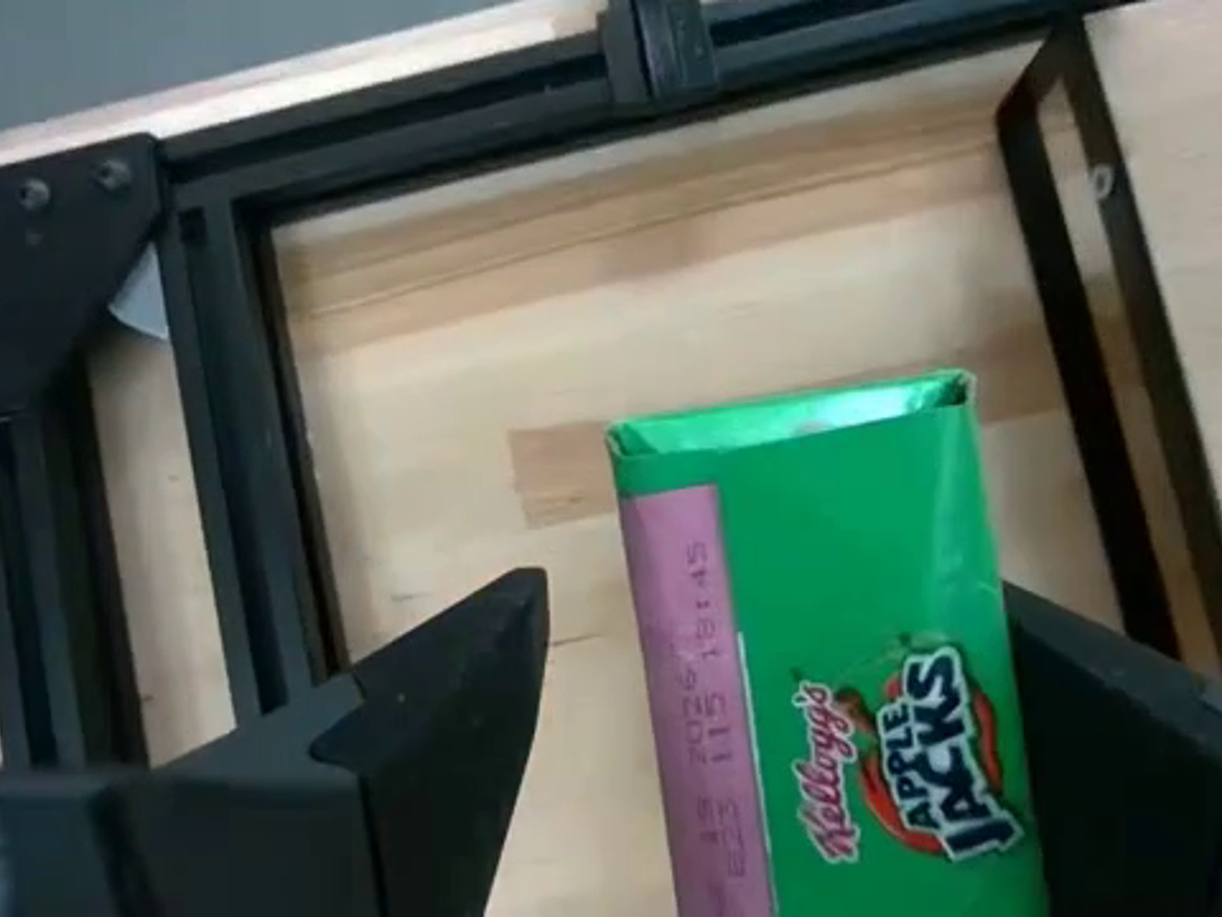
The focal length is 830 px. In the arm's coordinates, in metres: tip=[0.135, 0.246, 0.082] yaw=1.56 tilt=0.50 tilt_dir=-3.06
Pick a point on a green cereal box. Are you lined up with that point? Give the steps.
Green cereal box: at (843, 663)
Spot straight below the gripper: (758, 608)
Offset right in the picture: about 0.007 m
Offset up in the picture: about -0.005 m
Picture right, in the arm's axes = (cos(yaw), sin(yaw)) = (cos(1.56), sin(1.56)) = (0.011, 1.000)
Picture up, in the arm's axes = (-sin(yaw), cos(yaw)) = (-1.000, 0.011)
Move = offset right * picture right + offset up * picture up = 0.007 * (0.011, 1.000) + (-0.005) * (-1.000, 0.011) = (0.005, 0.007) m
Goal = tip + move = (0.135, 0.246) + (0.005, 0.007) = (0.140, 0.253) m
Distance to move = sqrt(0.005^2 + 0.007^2) = 0.009 m
Lined up (within 0.02 m)? 0.009 < 0.02, so yes
